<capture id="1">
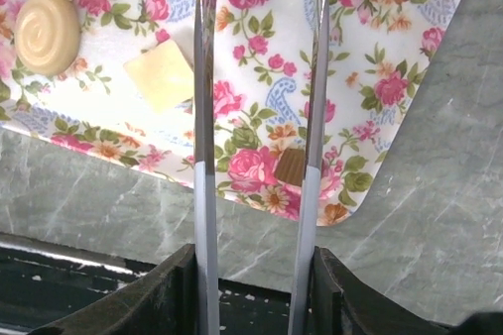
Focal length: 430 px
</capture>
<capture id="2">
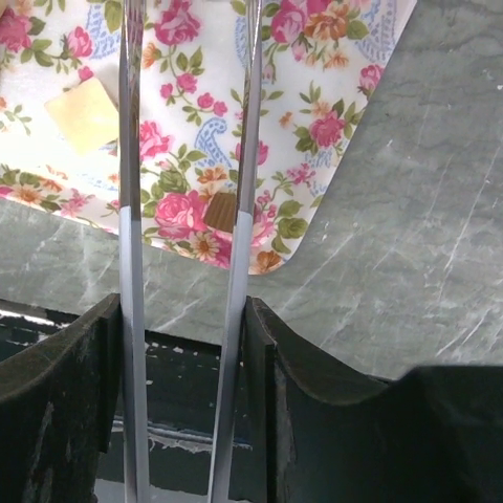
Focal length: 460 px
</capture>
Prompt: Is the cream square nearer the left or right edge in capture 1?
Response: left

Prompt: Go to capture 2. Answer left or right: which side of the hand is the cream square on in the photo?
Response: left

